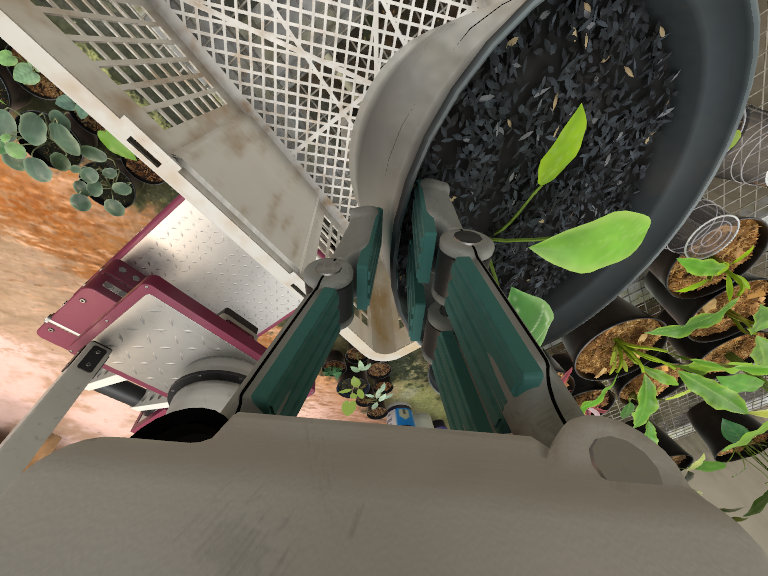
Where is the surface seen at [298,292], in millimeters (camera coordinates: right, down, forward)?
(-92, 5, 347)

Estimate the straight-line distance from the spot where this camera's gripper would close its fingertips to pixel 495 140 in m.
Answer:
0.069

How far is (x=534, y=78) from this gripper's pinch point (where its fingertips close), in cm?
9.4

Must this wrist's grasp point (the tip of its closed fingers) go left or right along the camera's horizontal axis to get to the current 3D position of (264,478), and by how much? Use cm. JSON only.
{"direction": "left", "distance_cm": 1.7}

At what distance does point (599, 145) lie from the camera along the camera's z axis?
16.7 centimetres

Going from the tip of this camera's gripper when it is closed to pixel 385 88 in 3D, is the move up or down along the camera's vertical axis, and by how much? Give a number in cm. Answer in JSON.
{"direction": "up", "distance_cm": 8.4}

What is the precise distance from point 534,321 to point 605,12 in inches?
5.03

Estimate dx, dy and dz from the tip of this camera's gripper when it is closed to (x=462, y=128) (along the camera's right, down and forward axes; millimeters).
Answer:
(29, -51, 7)

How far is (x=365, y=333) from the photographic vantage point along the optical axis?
0.415 meters

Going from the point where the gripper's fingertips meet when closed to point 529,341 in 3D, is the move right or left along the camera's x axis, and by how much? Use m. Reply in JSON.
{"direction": "right", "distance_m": 0.022}

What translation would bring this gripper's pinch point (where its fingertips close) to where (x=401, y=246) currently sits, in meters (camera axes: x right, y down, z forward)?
(0.004, -0.004, 0.034)

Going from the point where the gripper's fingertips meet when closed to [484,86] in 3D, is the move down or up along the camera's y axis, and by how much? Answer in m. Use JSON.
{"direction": "up", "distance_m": 0.063}

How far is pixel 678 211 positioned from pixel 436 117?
0.597 feet

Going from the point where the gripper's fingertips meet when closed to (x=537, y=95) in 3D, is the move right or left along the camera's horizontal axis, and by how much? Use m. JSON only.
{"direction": "right", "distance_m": 0.061}

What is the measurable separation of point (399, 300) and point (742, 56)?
17.8cm

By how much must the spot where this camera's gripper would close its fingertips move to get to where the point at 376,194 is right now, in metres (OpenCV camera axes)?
(-0.008, -0.027, 0.021)

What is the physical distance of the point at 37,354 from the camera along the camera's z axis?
1.529 meters

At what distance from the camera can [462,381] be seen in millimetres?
82

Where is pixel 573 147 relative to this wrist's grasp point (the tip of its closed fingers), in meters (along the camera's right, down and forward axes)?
(0.064, -0.034, -0.013)

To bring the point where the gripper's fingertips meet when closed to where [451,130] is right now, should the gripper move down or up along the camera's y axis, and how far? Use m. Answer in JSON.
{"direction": "up", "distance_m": 0.049}
